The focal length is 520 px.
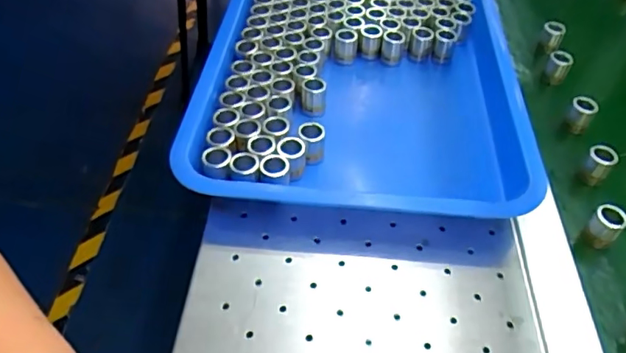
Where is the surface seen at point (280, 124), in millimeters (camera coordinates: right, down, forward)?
(-27, -44, 441)

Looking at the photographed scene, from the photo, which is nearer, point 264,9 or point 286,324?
point 286,324

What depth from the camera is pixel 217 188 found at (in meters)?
0.395

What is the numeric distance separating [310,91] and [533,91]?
25.9 centimetres

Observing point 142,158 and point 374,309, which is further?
point 142,158

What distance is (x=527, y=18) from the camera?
2.303 ft

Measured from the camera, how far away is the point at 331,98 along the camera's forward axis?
52.0 cm

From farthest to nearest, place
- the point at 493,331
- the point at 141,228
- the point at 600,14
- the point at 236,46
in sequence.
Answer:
the point at 141,228, the point at 600,14, the point at 236,46, the point at 493,331

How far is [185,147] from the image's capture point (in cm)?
40.9

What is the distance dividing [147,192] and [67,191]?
0.193 m

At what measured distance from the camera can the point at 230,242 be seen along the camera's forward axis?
0.425 m

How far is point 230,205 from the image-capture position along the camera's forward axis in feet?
1.397

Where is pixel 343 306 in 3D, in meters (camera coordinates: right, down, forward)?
(0.021, 0.090, 0.363)

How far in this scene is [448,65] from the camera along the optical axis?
55.2 cm

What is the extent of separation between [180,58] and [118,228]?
1.753ft

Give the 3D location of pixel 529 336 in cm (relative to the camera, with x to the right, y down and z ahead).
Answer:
(14.8, 11.0, 35.6)

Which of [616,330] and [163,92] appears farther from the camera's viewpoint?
[163,92]

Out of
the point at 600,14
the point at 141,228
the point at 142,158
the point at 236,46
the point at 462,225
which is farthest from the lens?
the point at 142,158

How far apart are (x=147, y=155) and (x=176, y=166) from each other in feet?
3.234

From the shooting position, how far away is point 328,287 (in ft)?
1.233

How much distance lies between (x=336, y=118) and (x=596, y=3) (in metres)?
0.612

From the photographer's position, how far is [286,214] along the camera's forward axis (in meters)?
0.421

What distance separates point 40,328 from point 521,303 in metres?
0.300
